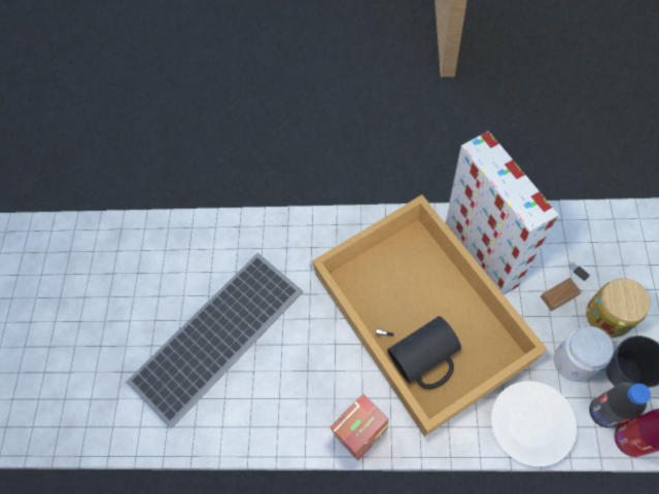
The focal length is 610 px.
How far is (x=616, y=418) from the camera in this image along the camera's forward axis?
1007 millimetres

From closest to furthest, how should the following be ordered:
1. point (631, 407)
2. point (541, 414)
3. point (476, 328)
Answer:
point (631, 407) → point (541, 414) → point (476, 328)

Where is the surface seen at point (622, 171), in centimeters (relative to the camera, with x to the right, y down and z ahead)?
(97.4, -25.2, 201.1)

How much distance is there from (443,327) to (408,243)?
0.734 ft

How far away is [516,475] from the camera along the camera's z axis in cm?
164.7

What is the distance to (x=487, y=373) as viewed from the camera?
1.135 metres

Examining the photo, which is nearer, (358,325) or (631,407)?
(631,407)

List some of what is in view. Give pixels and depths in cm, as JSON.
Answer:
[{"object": "mug", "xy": [425, 352], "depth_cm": 108.9}, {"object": "jar", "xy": [618, 307], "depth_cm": 107.1}, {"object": "bottle", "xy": [651, 432], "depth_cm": 93.9}, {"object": "keyboard", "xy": [213, 340], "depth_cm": 119.0}]

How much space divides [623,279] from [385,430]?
1.667 ft

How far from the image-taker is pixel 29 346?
1.233 m

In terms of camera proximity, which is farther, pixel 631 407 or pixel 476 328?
pixel 476 328

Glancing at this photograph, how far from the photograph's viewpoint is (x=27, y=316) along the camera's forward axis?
1261mm

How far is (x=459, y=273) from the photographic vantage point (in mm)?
1223

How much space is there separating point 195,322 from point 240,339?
0.099m

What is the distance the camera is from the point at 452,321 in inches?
46.55

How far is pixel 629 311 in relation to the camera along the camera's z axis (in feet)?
3.499

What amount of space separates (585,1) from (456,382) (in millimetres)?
1853

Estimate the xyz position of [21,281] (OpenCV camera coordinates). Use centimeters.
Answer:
(-65.1, 7.3, 129.6)
